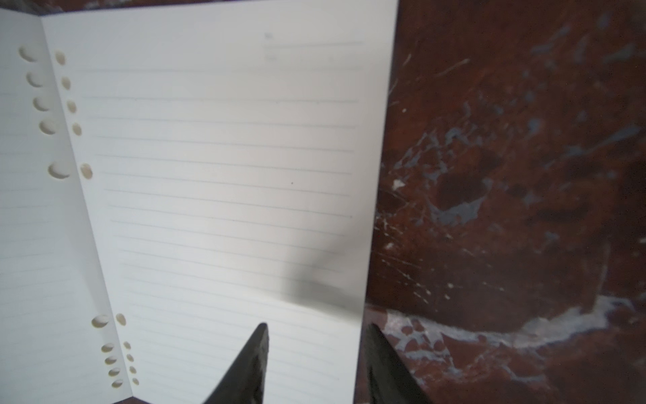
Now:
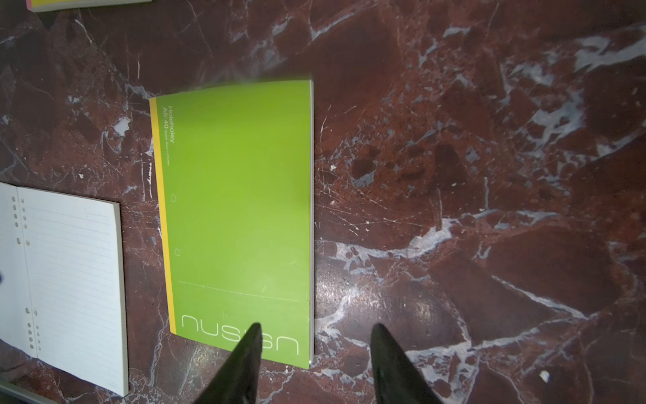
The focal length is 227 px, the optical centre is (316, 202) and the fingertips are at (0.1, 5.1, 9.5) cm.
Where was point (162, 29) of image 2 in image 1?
out of view
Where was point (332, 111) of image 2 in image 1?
[412, 69]
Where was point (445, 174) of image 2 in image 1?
[632, 220]
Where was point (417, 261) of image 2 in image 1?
[528, 354]
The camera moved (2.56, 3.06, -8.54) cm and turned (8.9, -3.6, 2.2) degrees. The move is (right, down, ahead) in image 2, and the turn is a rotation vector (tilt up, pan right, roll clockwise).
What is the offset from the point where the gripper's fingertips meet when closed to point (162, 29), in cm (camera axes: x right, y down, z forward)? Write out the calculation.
Match in image 1: out of view, so can't triangulate
Depth by eye ≈ 19.4 cm
Right of the camera ≈ -13.2 cm
Down from the camera ≈ -13.9 cm
From the fingertips = (right, down, depth) − fingertips = (-13.2, -13.9, 19.4) − (0.1, 5.1, 9.5) = (-13.3, -19.0, 9.9) cm
Between the fingers? no
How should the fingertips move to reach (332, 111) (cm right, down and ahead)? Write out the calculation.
Match in image 1: (412, 69)
Lens distortion: small
Without the rotation = (412, 69) rotated by (-8.9, 3.6, -2.2) degrees = (417, 106)
Disparity in x = 417 − 332 = 85 px
Pixels from centre = 417 − 316 = 101 px
Depth = (focal length × move right − pixels from centre × move ahead) ÷ disparity = (227 × 2.56 − 101 × (-8.54)) ÷ 85 = (581.12 − (-862.54)) ÷ 85 = 1443.66 ÷ 85 = 17.0 cm
Right of the camera ≈ 1.2 cm
Down from the camera ≈ -6.3 cm
From the fingertips = (right, down, depth) − fingertips = (1.2, -6.3, 17.0) − (0.1, 5.1, 9.5) = (1.1, -11.4, 7.5) cm
Between the fingers? no
